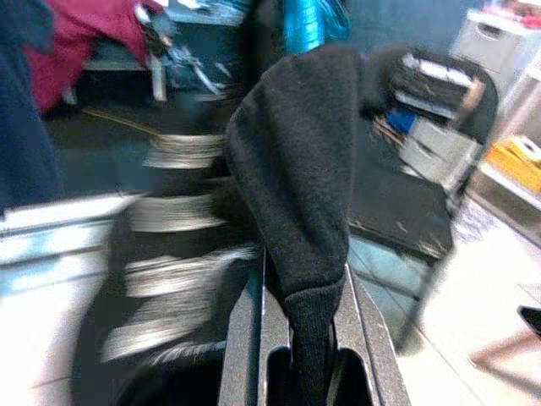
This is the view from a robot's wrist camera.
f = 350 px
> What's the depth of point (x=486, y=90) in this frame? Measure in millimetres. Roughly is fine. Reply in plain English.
Roughly 888 mm from the viewpoint.
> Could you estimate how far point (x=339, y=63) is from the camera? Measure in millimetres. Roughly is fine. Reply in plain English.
I'd estimate 86 mm.
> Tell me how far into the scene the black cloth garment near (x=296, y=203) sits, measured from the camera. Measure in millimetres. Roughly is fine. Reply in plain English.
Around 81 mm.
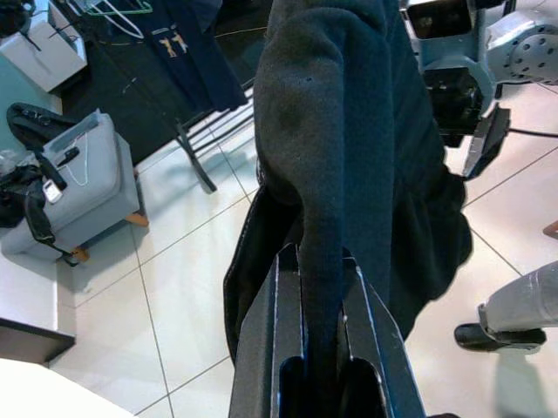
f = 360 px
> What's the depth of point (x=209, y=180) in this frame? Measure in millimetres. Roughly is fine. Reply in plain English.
Roughly 1398 mm from the viewpoint.
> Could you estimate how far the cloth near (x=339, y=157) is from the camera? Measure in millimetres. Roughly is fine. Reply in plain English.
I'd estimate 89 mm.
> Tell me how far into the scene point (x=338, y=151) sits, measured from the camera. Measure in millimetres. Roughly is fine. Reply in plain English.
Around 90 mm.
